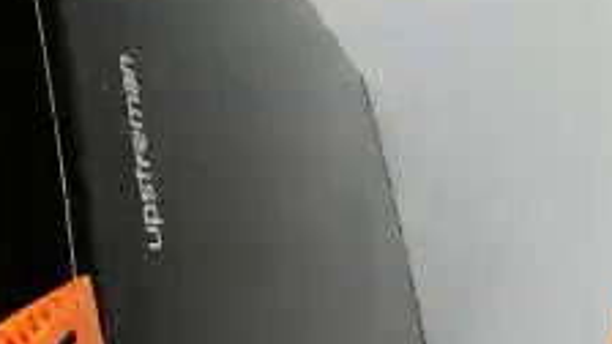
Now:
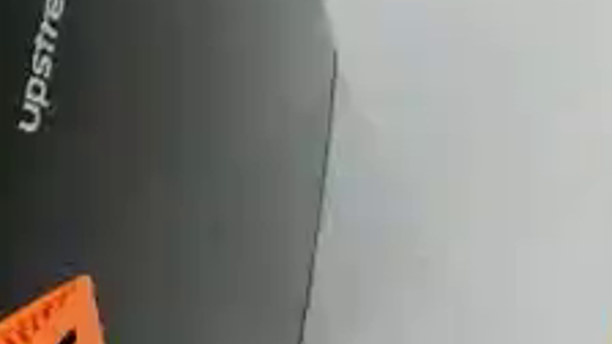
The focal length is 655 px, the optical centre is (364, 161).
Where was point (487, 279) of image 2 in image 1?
[560, 258]
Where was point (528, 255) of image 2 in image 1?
[595, 225]
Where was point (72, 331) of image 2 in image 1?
on the gripper
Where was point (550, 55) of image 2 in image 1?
[570, 26]
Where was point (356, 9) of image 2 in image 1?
[372, 30]
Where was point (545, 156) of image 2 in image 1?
[588, 125]
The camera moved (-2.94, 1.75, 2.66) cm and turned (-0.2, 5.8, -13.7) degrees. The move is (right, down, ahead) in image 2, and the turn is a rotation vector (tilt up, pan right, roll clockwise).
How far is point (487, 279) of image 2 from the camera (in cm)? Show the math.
Match in image 1: (560, 258)
Lens distortion: small
Corrected for the turn = (560, 258) rotated by (0.2, -5.8, 13.7) degrees = (463, 288)
Parallax in x = 463 − 487 = -24 px
Pixels from centre = 463 − 364 = 99 px
Depth = (focal length × move right − pixels from centre × move ahead) ÷ parallax = (655 × (-2.94) − 99 × 2.66) ÷ (-24) = (-1925.7 − 263.34) ÷ (-24) = -2189.04 ÷ (-24) = 91.2 cm
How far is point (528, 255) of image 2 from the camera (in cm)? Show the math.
Match in image 1: (595, 225)
Lens distortion: small
Corrected for the turn = (595, 225) rotated by (0.2, -5.8, 13.7) degrees = (503, 265)
Parallax in x = 503 − 528 = -25 px
Pixels from centre = 503 − 364 = 139 px
Depth = (focal length × move right − pixels from centre × move ahead) ÷ parallax = (655 × (-2.94) − 139 × 2.66) ÷ (-25) = (-1925.7 − 369.74) ÷ (-25) = -2295.44 ÷ (-25) = 91.8 cm
